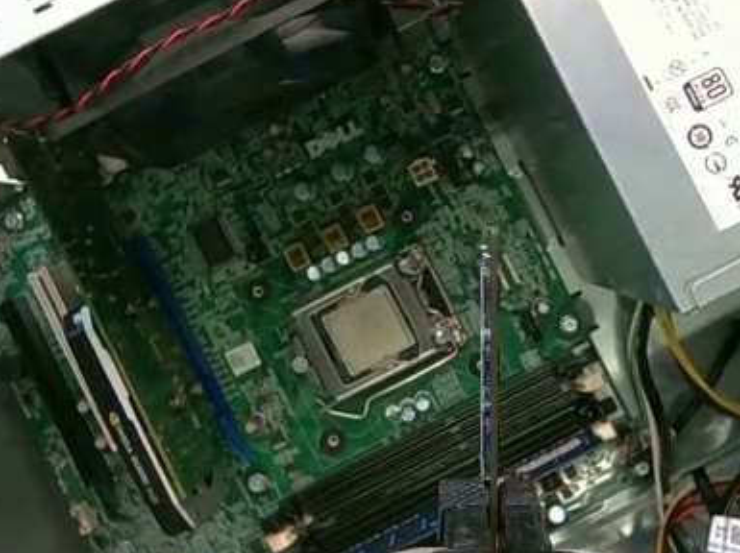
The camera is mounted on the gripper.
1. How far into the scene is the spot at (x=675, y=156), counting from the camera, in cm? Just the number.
19.5
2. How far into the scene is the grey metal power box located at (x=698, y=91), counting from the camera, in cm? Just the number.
19.4
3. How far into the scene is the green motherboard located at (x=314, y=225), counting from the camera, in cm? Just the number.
34.8
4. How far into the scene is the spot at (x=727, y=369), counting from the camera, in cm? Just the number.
34.3
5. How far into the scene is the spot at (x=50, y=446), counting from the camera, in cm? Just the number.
36.3
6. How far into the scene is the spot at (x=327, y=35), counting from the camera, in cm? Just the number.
24.4
